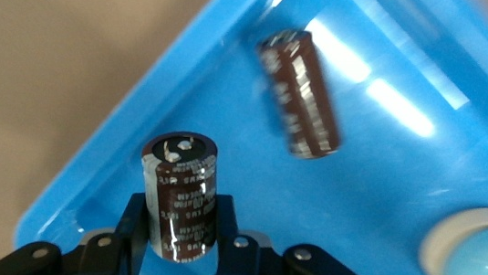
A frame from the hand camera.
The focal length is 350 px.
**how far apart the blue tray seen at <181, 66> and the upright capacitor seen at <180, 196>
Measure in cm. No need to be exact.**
6

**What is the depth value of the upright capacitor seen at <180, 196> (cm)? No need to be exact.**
13

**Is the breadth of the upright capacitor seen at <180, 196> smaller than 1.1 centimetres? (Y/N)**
N

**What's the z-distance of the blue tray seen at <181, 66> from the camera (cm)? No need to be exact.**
16

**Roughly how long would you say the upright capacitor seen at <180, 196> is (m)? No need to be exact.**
0.05

